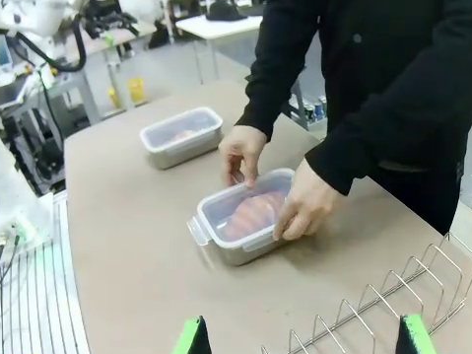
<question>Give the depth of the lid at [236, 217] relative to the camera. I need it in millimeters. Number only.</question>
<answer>614</answer>
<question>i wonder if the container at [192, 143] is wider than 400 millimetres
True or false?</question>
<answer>False.</answer>
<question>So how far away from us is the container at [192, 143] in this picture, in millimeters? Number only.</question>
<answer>782</answer>
